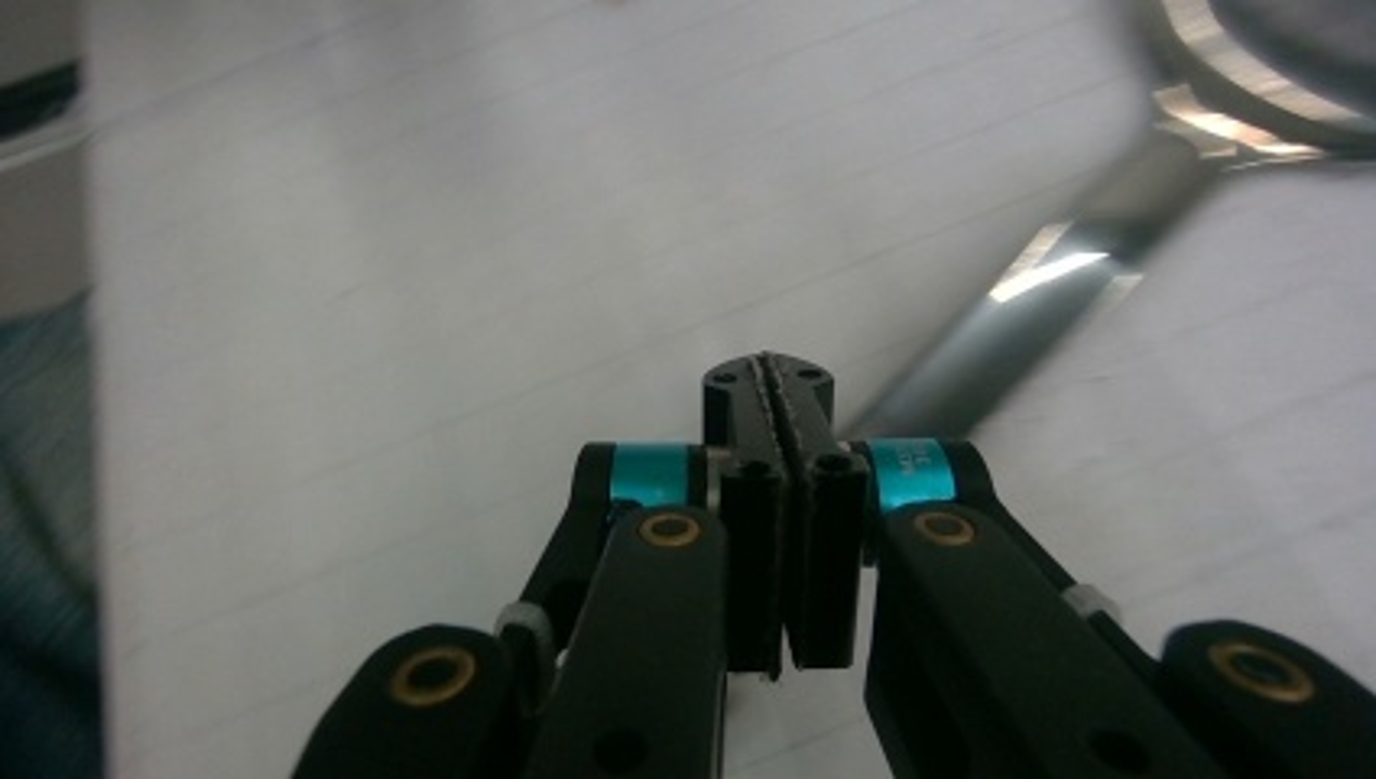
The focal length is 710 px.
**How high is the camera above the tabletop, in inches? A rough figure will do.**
about 5 inches

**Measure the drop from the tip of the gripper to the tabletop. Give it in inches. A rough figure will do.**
about 1 inch

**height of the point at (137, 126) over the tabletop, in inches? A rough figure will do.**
about 0 inches

